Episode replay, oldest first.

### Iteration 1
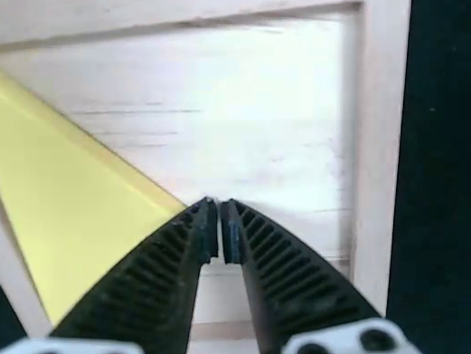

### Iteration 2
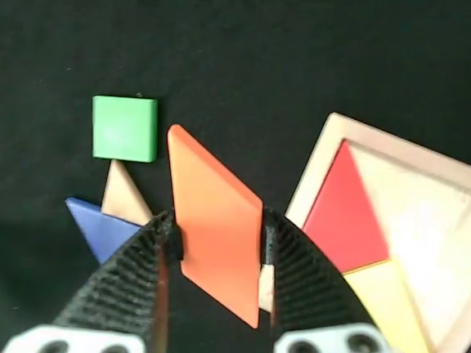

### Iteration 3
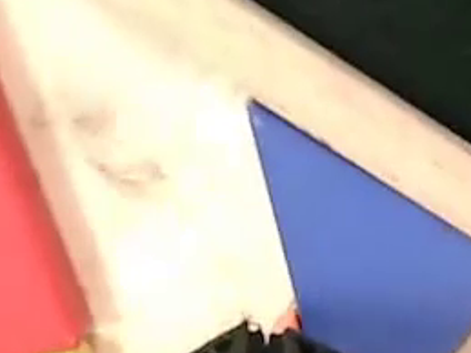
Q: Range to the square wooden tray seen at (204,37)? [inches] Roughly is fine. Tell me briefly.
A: Estimated at 5 inches.
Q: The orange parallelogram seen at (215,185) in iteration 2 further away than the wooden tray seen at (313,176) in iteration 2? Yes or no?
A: No
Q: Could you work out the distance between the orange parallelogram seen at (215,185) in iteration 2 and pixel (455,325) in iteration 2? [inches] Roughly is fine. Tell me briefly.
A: Looks like 7 inches.
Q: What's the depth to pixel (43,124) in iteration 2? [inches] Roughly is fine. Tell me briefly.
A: The camera is 9 inches from pixel (43,124) in iteration 2.
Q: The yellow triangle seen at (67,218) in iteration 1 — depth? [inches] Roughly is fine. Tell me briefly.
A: I'd say 5 inches.
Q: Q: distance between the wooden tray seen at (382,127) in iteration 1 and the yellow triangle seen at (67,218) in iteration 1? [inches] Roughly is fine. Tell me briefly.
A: Best guess: 4 inches.
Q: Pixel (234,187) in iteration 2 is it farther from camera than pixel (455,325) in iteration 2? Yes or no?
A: No
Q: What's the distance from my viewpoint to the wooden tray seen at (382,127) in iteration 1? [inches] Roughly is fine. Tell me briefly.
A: The wooden tray seen at (382,127) in iteration 1 sits about 4 inches away.
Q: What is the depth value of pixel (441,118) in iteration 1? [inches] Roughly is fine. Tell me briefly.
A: It's roughly 4 inches from the lens.
